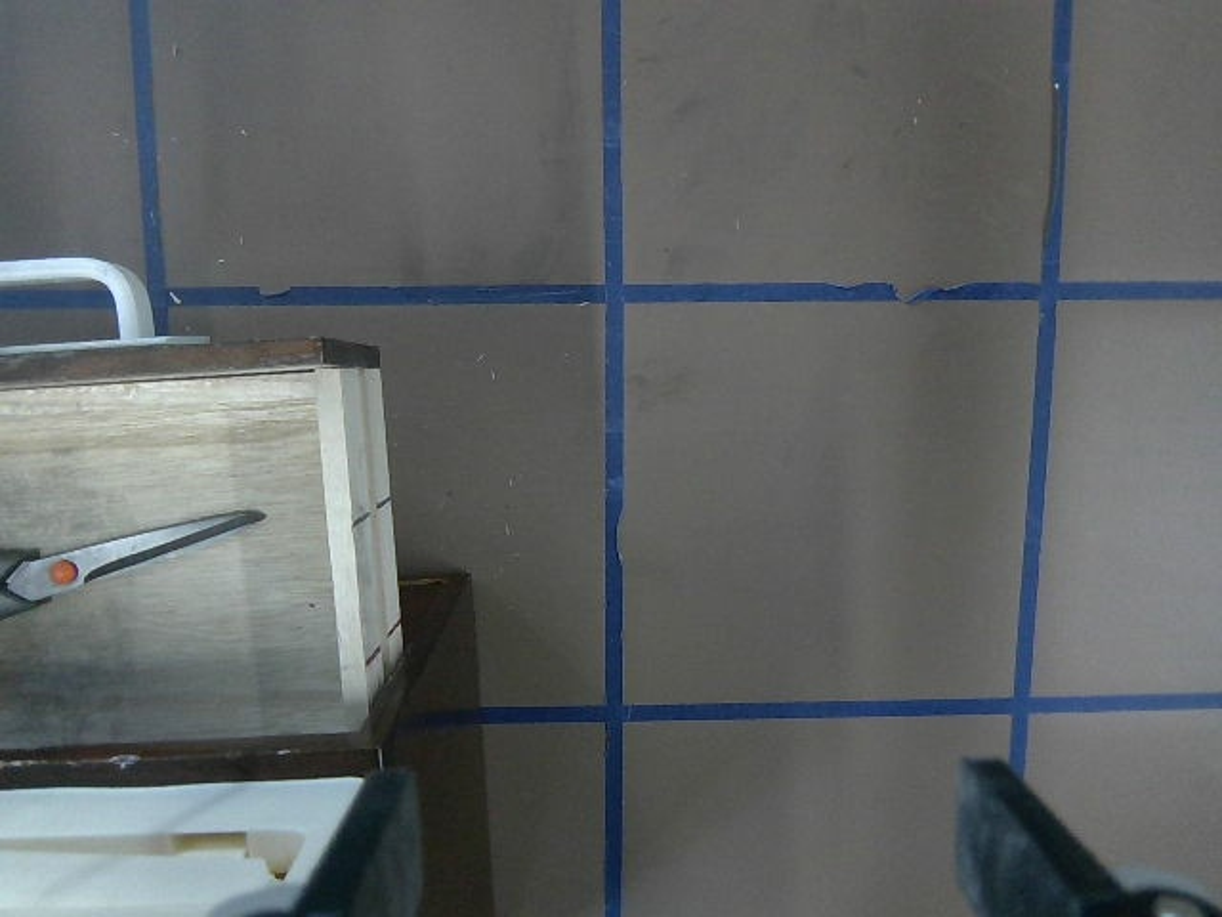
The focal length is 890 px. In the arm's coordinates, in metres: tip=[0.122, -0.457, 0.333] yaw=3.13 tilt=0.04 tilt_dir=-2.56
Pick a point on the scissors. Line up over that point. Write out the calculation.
Scissors: pixel (31, 577)
Where the gripper would land: (622, 516)
Error right in the picture ≈ -0.238 m
Error up in the picture ≈ 0.001 m
Picture right, in the arm's axes = (cos(yaw), sin(yaw)) = (cos(3.13), sin(3.13)) = (-1.000, 0.012)
Picture up, in the arm's axes = (-sin(yaw), cos(yaw)) = (-0.012, -1.000)
Move = error right * picture right + error up * picture up = -0.238 * (-1.000, 0.012) + 0.001 * (-0.012, -1.000) = (0.238, -0.004) m
Target = tip + move = (0.122, -0.457) + (0.238, -0.004) = (0.360, -0.461) m
Length of the move = sqrt(0.238^2 + (-0.004)^2) = 0.238 m
Lined up to begin with (within 0.02 m)? 0.238 >= 0.02, so no
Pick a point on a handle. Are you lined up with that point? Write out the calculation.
Handle: pixel (142, 323)
Where the gripper would land: (622, 516)
Error right in the picture ≈ -0.214 m
Error up in the picture ≈ 0.105 m
Picture right, in the arm's axes = (cos(yaw), sin(yaw)) = (cos(3.13), sin(3.13)) = (-1.000, 0.012)
Picture up, in the arm's axes = (-sin(yaw), cos(yaw)) = (-0.012, -1.000)
Move = error right * picture right + error up * picture up = -0.214 * (-1.000, 0.012) + 0.105 * (-0.012, -1.000) = (0.213, -0.108) m
Target = tip + move = (0.122, -0.457) + (0.213, -0.108) = (0.335, -0.565) m
Length of the move = sqrt(0.213^2 + (-0.108)^2) = 0.239 m
Lined up (within 0.02 m)? 0.239 >= 0.02, so no
